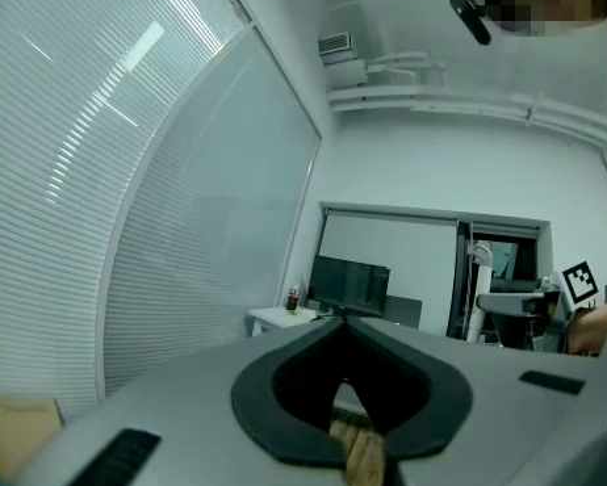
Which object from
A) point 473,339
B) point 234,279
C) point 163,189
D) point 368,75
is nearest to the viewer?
point 473,339

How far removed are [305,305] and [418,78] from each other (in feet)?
8.167

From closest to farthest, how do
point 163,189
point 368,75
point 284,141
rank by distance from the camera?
point 163,189
point 284,141
point 368,75

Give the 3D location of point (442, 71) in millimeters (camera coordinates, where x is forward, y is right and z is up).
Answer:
(1130, 1196, 1582)

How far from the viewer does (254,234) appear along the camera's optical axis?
1277 mm

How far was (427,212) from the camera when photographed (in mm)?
1470

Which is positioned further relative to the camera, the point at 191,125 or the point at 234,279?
the point at 234,279

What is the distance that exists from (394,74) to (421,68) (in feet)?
0.911

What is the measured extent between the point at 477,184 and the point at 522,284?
0.931 meters

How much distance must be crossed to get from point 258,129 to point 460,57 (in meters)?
2.180

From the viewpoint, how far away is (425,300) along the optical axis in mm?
1405

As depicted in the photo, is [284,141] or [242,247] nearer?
[242,247]

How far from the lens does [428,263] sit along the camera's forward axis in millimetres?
1452

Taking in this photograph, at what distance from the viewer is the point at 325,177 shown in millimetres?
1953

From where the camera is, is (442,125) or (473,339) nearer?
(473,339)

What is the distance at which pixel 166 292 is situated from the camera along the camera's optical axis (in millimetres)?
829

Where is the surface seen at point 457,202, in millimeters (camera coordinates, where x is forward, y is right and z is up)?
(1312, 1280, 325)

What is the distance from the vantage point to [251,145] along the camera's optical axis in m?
1.110

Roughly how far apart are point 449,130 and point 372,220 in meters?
1.261

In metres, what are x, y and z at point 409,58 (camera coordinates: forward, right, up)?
(1.256, 0.938, 1.796)

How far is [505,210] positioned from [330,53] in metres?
2.167

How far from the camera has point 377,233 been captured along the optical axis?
1724mm

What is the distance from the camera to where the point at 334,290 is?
4.886 ft
